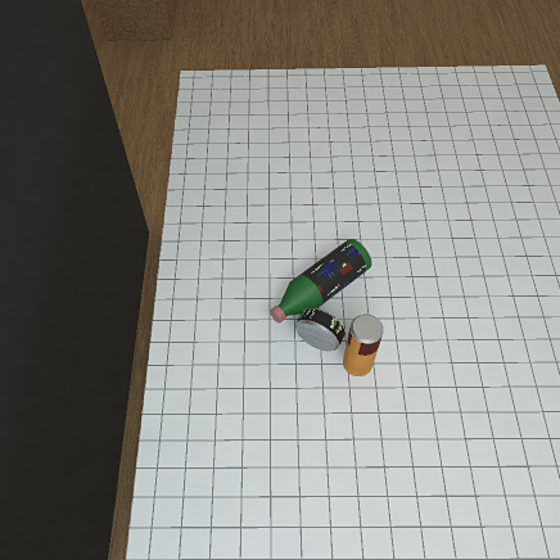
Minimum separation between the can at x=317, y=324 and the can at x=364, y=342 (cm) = 1
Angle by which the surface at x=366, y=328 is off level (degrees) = 0
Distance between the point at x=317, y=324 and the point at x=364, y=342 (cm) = 10
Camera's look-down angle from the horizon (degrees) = 57
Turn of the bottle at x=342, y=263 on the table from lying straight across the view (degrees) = 41
